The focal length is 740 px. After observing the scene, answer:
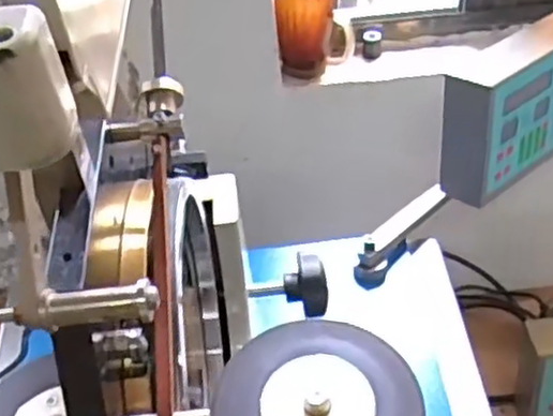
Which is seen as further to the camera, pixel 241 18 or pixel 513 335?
pixel 513 335

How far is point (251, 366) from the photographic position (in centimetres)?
48.8

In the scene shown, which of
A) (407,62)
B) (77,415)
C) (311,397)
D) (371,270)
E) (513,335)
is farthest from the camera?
(513,335)

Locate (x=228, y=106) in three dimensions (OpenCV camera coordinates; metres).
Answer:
(-0.060, -0.127, 0.929)

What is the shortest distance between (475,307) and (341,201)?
28.0 centimetres

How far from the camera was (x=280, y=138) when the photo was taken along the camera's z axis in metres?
0.96

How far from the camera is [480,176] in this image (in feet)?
2.62

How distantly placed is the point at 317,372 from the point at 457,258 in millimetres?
632

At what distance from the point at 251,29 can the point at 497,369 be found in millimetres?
558

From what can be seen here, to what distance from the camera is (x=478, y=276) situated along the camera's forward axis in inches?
43.66

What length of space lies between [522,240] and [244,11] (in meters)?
0.52

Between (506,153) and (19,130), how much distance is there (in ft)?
2.34

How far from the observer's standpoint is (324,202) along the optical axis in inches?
39.26

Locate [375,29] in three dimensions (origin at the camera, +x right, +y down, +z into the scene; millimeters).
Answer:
(128, -230, 955)

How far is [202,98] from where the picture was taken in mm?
914

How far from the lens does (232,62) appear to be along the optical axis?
0.90 metres

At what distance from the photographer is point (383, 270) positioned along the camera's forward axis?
0.81 metres

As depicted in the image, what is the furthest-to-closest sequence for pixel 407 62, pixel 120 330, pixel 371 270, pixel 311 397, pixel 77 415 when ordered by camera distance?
pixel 407 62, pixel 371 270, pixel 311 397, pixel 120 330, pixel 77 415

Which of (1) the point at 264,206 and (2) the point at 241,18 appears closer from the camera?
(2) the point at 241,18

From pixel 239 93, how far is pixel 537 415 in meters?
0.53

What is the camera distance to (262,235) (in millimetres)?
1013

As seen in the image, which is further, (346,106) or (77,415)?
(346,106)

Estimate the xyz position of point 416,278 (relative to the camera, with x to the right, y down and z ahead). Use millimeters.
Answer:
(155, 78, 824)
